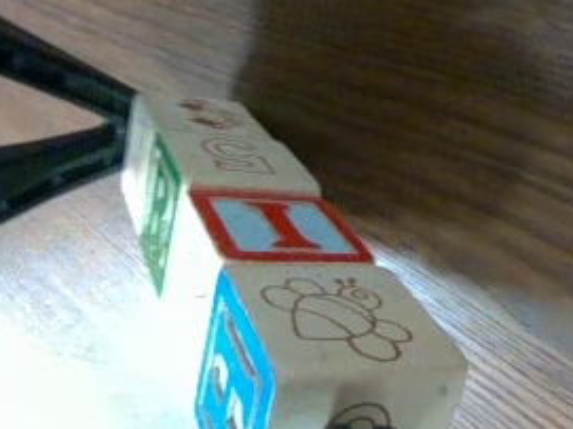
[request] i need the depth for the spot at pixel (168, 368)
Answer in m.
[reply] It's 0.250 m away.
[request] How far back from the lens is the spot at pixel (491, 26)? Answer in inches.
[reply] It's roughly 5.4 in from the lens.
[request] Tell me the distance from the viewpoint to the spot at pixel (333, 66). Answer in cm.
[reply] Approximately 17.3 cm.
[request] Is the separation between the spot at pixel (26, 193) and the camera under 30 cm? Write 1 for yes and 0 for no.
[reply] 1
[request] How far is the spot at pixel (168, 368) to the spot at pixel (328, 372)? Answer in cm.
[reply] It comes to 17.1 cm.
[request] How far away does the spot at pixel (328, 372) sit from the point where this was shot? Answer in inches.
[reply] 3.5 in.
